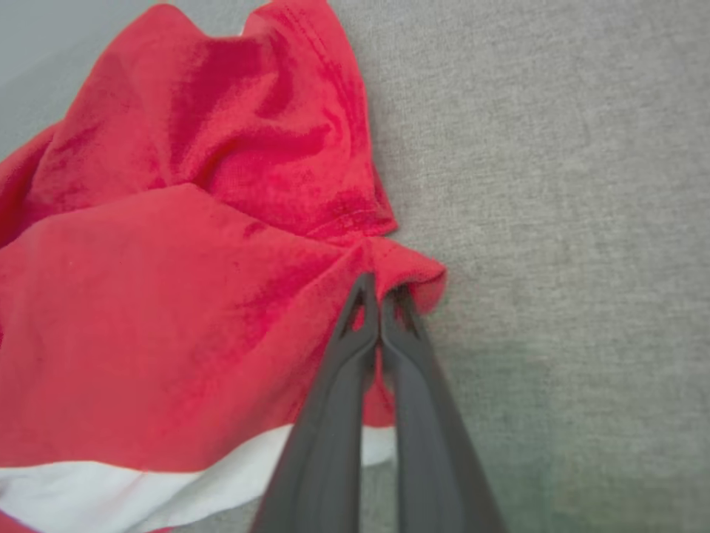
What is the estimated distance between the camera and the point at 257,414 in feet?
0.38

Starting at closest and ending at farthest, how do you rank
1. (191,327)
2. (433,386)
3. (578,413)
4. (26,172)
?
(433,386)
(578,413)
(191,327)
(26,172)

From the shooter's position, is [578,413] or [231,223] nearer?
[578,413]

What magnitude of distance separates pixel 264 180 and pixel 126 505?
12.8 cm

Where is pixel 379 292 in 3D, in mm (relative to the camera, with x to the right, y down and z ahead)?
(7, 7, 100)

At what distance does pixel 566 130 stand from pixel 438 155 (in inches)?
1.73

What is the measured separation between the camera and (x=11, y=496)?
15.1 centimetres

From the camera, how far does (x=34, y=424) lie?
0.14 metres

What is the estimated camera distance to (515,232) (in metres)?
0.11

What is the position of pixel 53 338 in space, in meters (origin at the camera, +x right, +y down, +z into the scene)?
(-0.111, 0.027, 0.138)

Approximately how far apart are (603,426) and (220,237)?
12.9 cm

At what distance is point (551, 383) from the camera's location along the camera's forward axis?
101 mm

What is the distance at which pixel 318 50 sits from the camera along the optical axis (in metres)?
0.16

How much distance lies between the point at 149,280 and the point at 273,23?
0.12 meters

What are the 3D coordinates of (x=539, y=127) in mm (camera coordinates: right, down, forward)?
(64, -49, 120)

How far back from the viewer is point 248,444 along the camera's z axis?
0.12 metres

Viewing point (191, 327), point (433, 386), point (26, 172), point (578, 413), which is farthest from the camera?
point (26, 172)

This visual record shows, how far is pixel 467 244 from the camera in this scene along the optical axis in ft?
0.39

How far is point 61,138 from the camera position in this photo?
164mm

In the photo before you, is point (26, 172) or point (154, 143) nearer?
point (154, 143)

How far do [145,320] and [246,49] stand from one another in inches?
4.17

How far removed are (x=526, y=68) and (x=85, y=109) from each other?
0.587 ft

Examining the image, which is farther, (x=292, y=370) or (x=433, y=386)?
(x=292, y=370)
